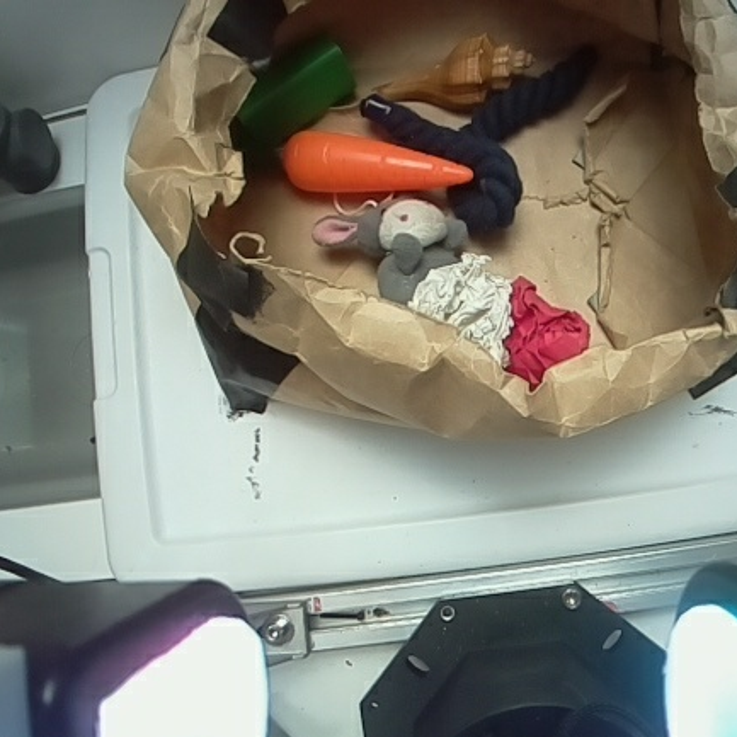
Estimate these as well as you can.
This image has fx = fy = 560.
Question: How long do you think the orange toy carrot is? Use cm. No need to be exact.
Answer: 9 centimetres.

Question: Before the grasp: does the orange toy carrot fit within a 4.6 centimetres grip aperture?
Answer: Yes.

